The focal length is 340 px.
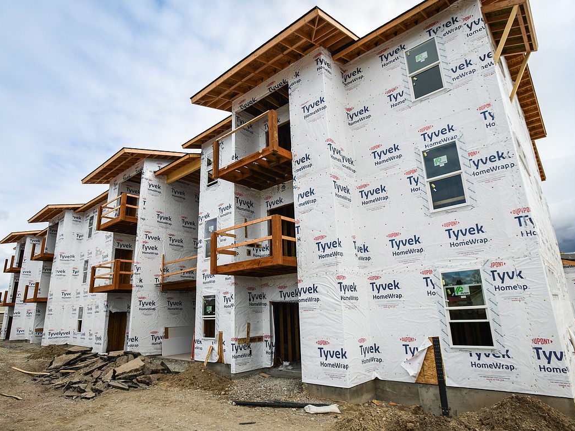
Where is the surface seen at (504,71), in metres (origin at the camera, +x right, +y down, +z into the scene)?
(7.39, -4.90, 11.62)

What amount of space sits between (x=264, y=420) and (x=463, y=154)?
27.7ft

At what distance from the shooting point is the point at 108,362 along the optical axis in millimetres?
13580

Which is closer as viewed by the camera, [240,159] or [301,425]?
[301,425]

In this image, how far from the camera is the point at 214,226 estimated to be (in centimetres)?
1499

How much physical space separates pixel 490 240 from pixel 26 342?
115 feet

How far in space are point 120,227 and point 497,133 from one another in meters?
18.7

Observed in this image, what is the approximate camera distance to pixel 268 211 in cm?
1424

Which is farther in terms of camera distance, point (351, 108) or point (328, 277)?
point (351, 108)

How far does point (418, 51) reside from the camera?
10.6 metres

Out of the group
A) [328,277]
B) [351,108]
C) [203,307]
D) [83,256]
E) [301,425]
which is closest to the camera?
[301,425]

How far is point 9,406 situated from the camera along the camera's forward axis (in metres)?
9.60

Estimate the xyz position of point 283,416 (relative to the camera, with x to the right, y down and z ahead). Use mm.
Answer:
(-112, 4893, 8289)

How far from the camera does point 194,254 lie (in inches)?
781

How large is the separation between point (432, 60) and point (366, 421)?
32.5 feet

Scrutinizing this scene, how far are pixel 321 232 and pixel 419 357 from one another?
4282mm

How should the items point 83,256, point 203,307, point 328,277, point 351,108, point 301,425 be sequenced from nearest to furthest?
point 301,425
point 328,277
point 351,108
point 203,307
point 83,256

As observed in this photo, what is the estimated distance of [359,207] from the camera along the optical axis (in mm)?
10898

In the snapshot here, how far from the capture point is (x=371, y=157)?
1092cm

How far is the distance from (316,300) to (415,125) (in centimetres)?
599

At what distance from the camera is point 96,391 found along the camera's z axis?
1116 cm

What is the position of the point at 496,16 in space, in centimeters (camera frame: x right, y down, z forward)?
(599, -570, 978)

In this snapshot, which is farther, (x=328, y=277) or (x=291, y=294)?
(x=291, y=294)
